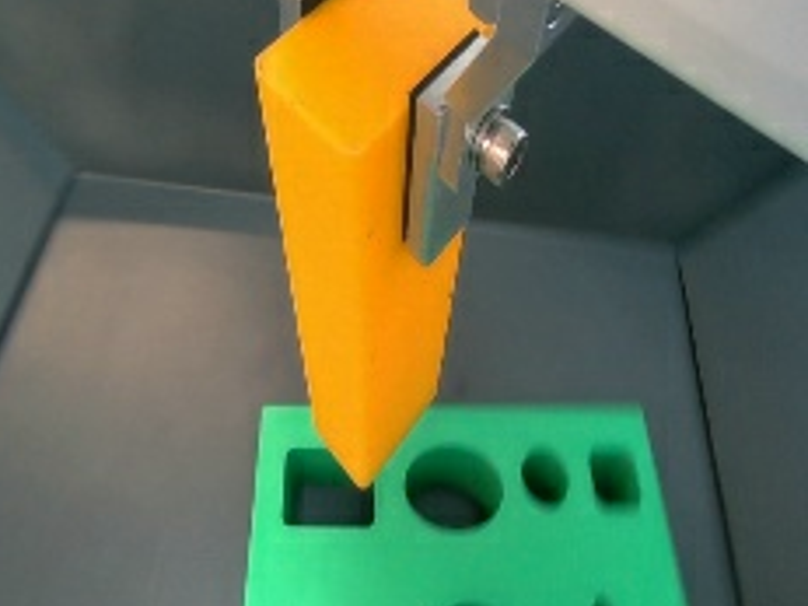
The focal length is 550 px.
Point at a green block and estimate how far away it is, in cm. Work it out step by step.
Pixel: (543, 534)
Edges: (250, 572), (676, 572)
Apparent size = 676 − 250 = 426 px
True size ≈ 22.7 cm
Distance from the camera = focal length × true size ÷ apparent size = 550 × 22.7 ÷ 426 = 29.3 cm
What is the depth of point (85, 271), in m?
0.444
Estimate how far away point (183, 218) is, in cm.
46.4
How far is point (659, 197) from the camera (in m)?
0.411
